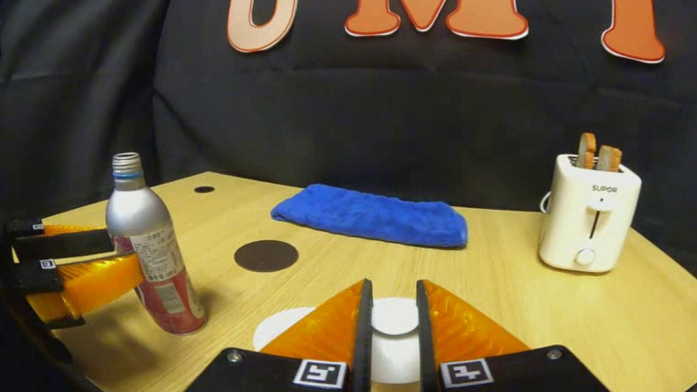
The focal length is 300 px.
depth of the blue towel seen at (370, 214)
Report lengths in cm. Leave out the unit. 53.9
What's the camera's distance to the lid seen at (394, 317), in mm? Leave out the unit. 123
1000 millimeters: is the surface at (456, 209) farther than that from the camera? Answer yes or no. no
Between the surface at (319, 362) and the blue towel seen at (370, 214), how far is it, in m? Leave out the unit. 0.460
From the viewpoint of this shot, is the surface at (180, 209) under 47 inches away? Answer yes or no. yes
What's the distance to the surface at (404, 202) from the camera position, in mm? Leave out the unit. 586
